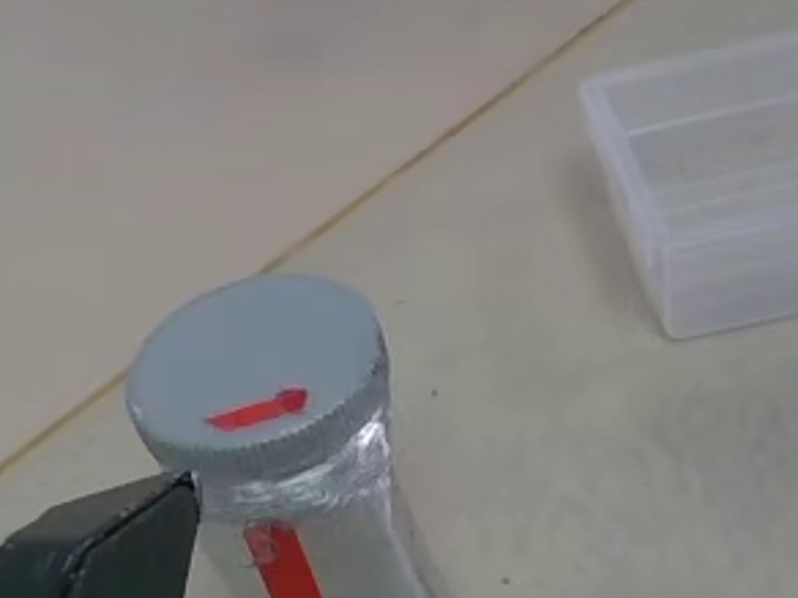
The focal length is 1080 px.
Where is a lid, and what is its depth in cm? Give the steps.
Location: (255, 380)
Endpoints: (135, 425), (380, 333)
Size in the image = sqrt((380 - 135)^2 + (425 - 333)^2) = 262 px
Actual size ≈ 4.6 cm
Depth = focal length * actual size / size in the image = 1080 * 4.6 / 262 = 19.0 cm
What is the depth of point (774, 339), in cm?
32.0
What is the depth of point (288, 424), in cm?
18.3
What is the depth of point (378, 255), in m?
0.378
